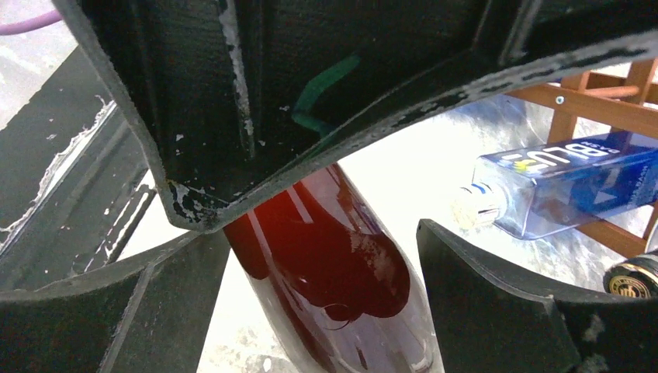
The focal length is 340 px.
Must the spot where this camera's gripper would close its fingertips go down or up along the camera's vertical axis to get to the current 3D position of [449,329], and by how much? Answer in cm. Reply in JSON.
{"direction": "down", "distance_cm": 2.6}

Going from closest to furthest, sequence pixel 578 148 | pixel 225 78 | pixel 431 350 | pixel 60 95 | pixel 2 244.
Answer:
pixel 225 78
pixel 431 350
pixel 2 244
pixel 60 95
pixel 578 148

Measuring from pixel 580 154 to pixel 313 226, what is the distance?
0.932 ft

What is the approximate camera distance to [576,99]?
30.9cm

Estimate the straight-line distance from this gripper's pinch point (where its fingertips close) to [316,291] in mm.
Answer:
42

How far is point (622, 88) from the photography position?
33.5 cm

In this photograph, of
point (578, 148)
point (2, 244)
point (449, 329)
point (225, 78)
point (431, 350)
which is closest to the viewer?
point (225, 78)

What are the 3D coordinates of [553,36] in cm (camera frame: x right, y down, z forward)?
(2.7, -1.8, 4.1)

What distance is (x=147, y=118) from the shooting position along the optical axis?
0.209 ft

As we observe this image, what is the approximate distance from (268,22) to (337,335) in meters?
0.100

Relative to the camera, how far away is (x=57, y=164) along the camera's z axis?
25.8 centimetres

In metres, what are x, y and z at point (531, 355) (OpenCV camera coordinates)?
(0.036, 0.031, 0.061)

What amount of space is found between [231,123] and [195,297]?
0.246 feet

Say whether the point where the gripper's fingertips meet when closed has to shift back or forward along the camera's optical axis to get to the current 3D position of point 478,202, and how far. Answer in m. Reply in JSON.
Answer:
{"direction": "forward", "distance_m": 0.101}

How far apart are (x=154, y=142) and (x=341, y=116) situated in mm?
39

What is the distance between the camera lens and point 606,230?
0.992 ft

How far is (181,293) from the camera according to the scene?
0.335 feet

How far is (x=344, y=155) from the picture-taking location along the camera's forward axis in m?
0.063

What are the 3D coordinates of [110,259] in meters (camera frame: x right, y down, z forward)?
(-0.168, 0.055, 0.249)

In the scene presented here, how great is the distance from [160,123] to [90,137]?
0.265 meters

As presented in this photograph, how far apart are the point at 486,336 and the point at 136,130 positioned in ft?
0.290

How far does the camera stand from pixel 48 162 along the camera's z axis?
25.7cm

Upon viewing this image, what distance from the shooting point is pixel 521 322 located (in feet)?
0.207

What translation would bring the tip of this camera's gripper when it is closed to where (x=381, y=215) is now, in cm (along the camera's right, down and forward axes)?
(5.0, 1.0, 17.2)

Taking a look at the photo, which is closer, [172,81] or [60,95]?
[172,81]

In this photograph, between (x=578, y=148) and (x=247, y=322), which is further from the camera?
(x=578, y=148)

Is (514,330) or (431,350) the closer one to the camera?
(514,330)
